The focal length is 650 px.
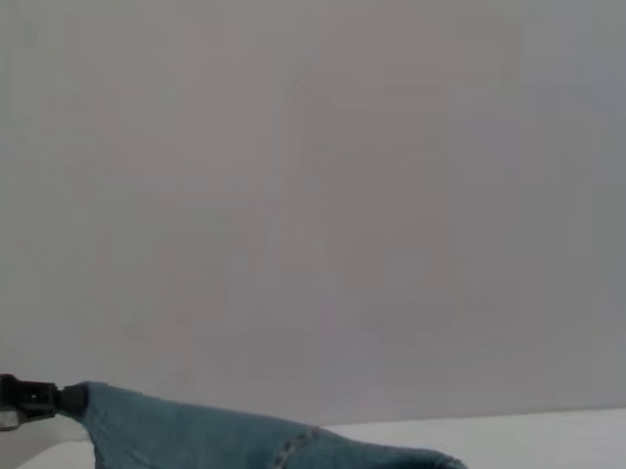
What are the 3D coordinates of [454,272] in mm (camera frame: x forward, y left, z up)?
(491, -107, -28)

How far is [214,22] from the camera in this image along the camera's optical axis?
0.498 m

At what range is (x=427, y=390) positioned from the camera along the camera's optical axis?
1.787 ft

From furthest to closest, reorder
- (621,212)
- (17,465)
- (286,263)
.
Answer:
(17,465), (286,263), (621,212)

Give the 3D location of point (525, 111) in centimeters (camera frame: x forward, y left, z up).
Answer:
(42.3, -13.7, 7.9)

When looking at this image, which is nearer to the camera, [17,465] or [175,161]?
[175,161]

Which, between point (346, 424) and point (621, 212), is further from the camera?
point (346, 424)

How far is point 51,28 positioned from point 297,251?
0.287m

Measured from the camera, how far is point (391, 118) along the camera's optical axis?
465 millimetres

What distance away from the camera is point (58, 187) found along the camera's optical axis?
2.156 ft

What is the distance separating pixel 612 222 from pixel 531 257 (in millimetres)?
58

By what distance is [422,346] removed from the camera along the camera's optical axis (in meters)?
0.530

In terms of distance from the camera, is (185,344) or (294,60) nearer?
(294,60)

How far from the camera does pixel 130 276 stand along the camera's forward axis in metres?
0.669

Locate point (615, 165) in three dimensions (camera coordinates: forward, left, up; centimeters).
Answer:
(41.0, -19.0, 4.3)

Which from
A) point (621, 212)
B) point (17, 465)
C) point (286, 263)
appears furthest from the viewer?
point (17, 465)

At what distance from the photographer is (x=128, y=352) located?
718mm

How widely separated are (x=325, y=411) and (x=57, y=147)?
1.165 feet

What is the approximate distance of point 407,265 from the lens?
1.665 feet

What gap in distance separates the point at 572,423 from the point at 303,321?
23.1 cm

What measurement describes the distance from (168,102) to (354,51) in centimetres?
17.6

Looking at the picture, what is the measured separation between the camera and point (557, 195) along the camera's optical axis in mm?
434

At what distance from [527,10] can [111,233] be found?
0.438 m
